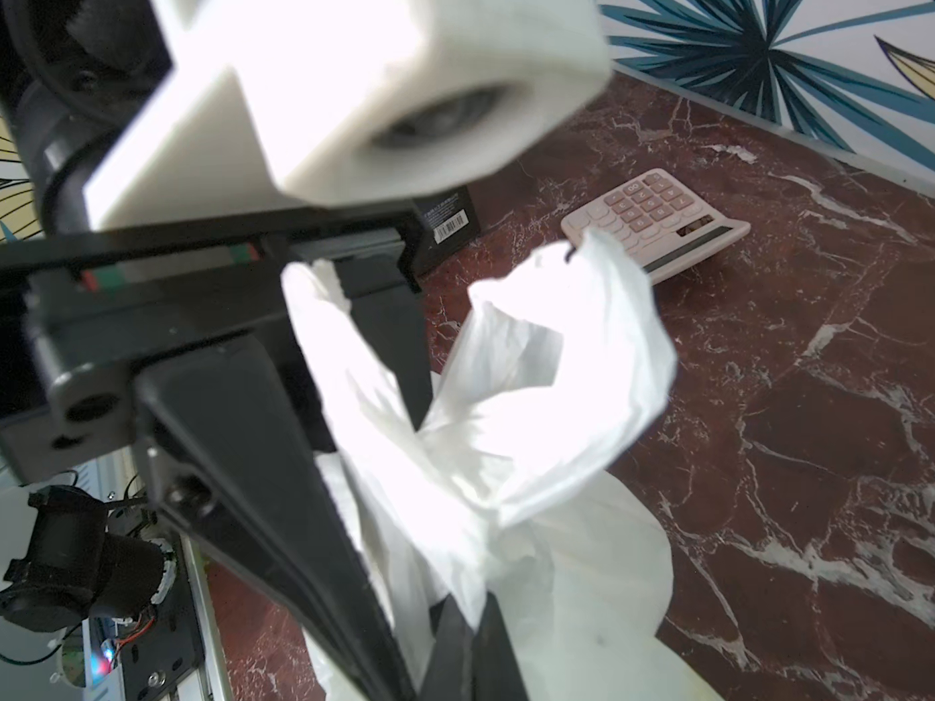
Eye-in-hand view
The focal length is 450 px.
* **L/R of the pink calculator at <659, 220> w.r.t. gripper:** Right.
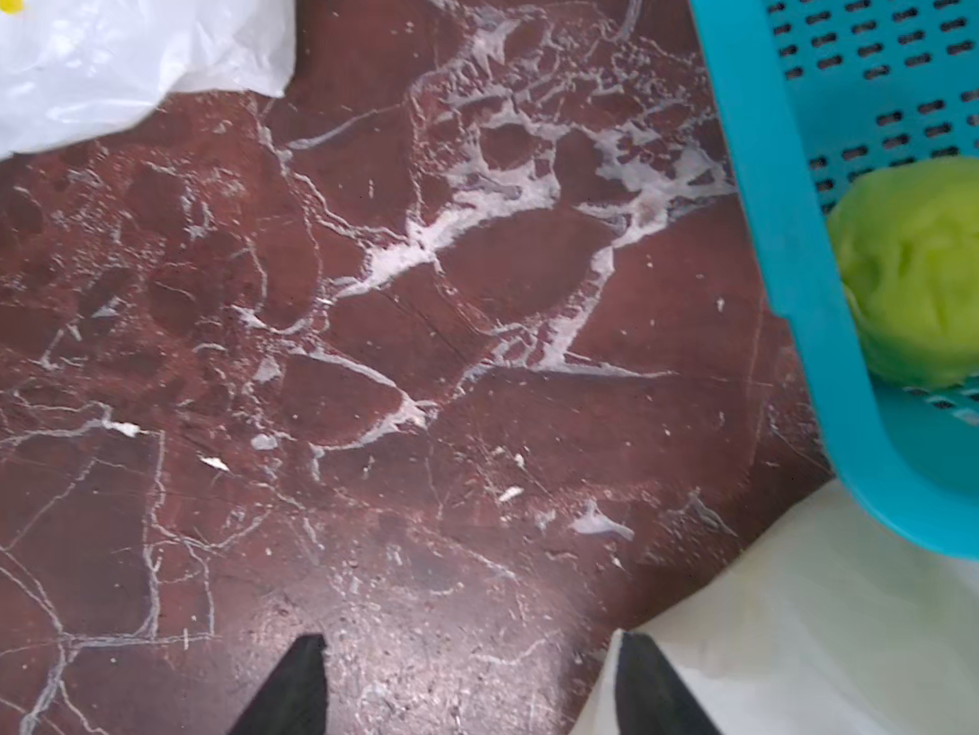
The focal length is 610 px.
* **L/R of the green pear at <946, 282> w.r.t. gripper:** Right.
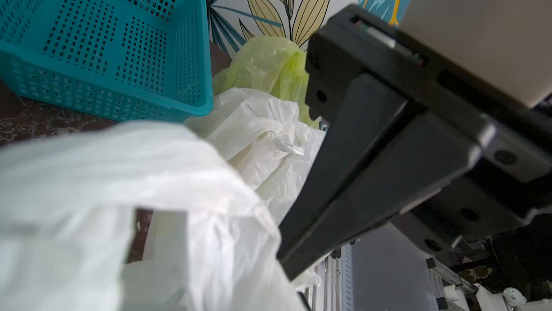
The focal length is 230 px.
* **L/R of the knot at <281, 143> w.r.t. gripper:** Right.
